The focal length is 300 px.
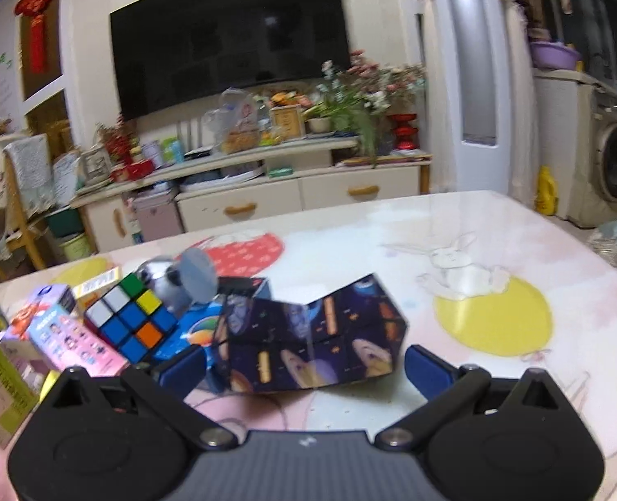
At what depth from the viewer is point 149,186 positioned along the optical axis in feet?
3.82

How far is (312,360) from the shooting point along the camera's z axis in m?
0.17

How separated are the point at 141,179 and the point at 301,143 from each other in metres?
0.68

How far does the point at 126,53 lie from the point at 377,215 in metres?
1.50

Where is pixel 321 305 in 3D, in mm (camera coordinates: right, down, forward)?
(8, 33, 180)

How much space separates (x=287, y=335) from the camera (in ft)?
0.56

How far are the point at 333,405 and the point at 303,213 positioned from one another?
0.30m

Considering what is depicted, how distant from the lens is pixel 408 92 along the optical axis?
3.923 ft

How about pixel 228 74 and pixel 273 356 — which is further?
pixel 228 74

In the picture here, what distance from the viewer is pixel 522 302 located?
20.0 centimetres

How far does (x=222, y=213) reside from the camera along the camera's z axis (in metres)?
1.21

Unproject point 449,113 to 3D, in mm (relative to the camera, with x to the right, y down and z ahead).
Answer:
(571, -573, 1062)

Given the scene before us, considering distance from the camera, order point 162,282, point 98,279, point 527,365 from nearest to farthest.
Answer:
point 527,365 → point 162,282 → point 98,279

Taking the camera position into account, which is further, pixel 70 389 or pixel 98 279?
pixel 98 279

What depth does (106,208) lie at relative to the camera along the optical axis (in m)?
1.16

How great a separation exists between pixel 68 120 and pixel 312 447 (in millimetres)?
1937

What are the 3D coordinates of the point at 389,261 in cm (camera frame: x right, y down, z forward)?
(7.7, 1.0, 28.3)

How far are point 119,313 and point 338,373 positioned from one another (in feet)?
0.46

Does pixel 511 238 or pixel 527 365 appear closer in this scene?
pixel 527 365

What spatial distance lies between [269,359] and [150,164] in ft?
4.16

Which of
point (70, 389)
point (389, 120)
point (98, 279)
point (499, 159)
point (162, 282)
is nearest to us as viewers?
point (70, 389)

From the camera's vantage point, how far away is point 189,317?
0.656 feet

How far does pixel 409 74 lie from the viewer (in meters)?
1.15
